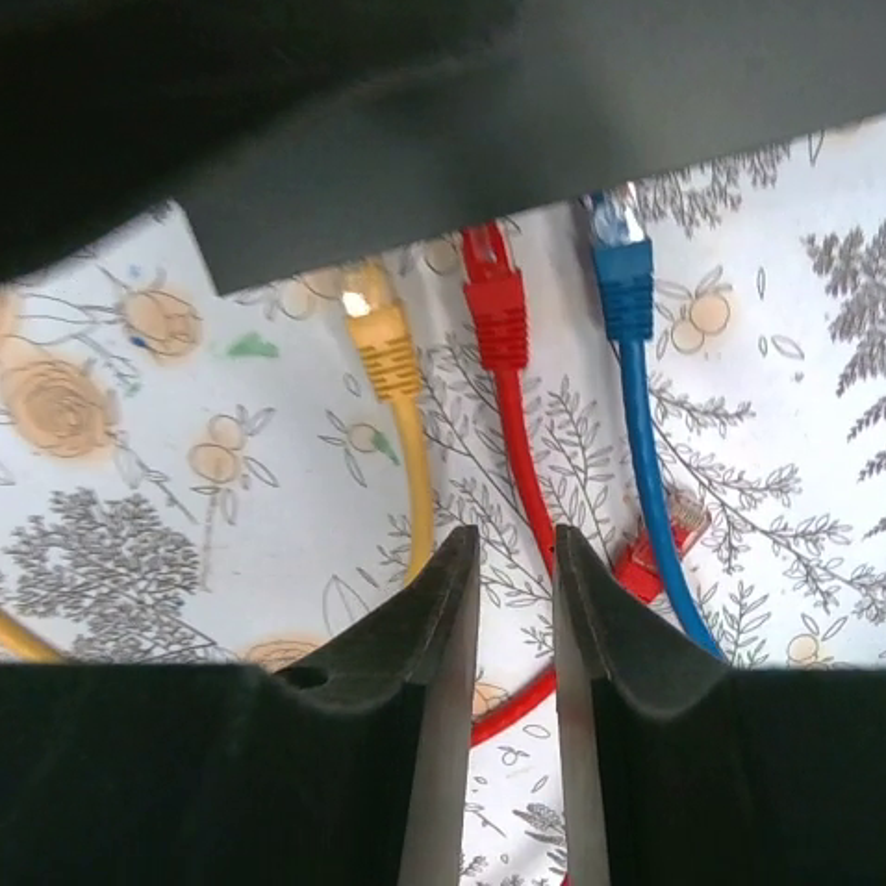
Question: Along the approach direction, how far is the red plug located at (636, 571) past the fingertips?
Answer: 22 mm

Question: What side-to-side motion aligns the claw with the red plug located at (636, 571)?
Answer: 32 mm right

